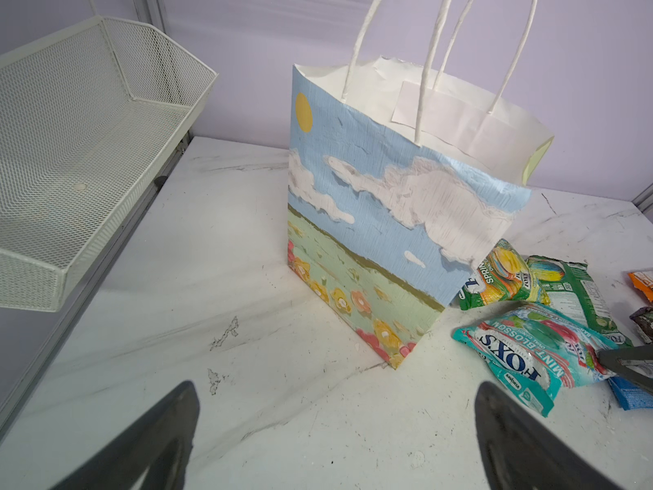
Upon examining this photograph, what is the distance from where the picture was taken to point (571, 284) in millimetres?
434

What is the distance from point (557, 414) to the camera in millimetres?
344

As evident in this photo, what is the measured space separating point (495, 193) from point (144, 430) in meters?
0.19

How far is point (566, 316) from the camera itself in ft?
1.26

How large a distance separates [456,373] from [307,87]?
365 mm

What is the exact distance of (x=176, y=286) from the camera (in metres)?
0.39

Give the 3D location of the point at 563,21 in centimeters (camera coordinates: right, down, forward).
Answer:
(41.7, -36.7, 45.8)

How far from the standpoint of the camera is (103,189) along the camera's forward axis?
314 millimetres

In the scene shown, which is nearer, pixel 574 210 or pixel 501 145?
pixel 501 145

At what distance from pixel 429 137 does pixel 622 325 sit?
1.528 feet

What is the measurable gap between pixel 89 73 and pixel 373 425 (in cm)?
52.4

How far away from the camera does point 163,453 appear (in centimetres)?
8.1

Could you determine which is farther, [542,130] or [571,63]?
[571,63]

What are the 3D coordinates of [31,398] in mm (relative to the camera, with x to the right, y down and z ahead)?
(-304, 149, 301)

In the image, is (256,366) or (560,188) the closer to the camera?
(256,366)

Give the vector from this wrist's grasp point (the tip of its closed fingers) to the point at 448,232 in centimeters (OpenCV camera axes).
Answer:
(8.8, -5.8, 10.7)

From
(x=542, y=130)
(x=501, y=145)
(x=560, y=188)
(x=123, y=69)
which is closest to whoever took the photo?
(x=542, y=130)

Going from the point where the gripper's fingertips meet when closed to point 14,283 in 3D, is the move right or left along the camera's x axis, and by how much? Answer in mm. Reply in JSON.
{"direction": "left", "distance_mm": 216}

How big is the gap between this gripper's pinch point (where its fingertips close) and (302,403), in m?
0.26

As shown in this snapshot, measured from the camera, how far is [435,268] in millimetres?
226

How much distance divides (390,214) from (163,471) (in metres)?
0.20

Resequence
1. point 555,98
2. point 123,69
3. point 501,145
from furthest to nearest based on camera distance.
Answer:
point 555,98
point 123,69
point 501,145

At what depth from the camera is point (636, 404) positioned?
0.35 meters

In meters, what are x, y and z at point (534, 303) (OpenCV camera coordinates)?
(0.324, 0.084, 0.412)

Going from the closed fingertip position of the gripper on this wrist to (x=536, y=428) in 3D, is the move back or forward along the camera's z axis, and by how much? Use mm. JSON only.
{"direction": "back", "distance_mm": 25}

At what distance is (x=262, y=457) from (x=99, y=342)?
0.23m

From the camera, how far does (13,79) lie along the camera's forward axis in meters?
0.27
